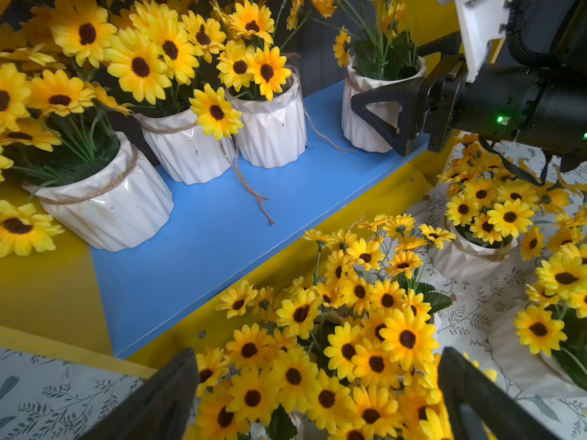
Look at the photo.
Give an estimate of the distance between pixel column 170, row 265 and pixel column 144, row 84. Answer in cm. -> 15.0 cm
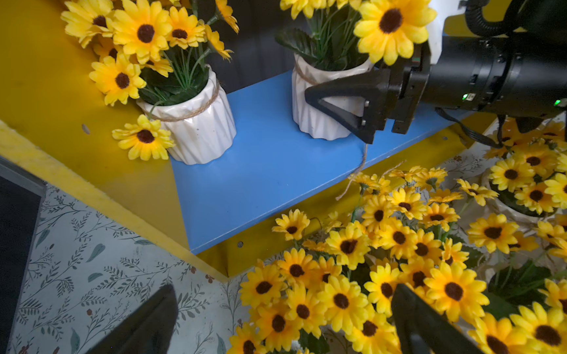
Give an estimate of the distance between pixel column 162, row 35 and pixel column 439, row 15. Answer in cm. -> 18.7 cm
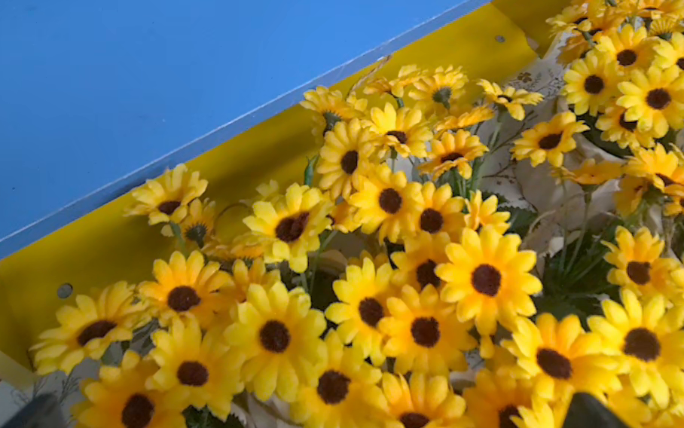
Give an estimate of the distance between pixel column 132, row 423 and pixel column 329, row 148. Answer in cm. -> 14.0 cm
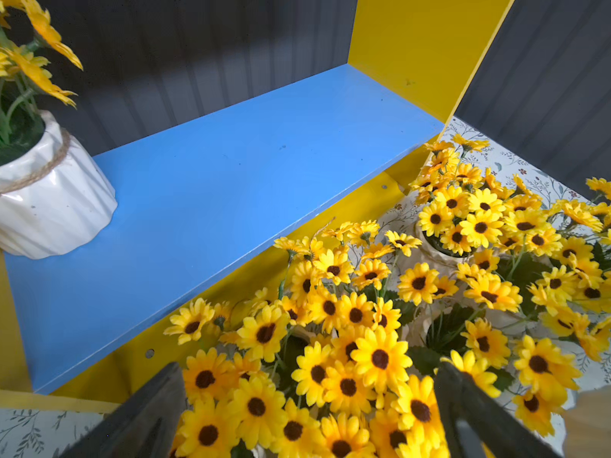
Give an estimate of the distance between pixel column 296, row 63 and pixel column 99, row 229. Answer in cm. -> 54.4 cm
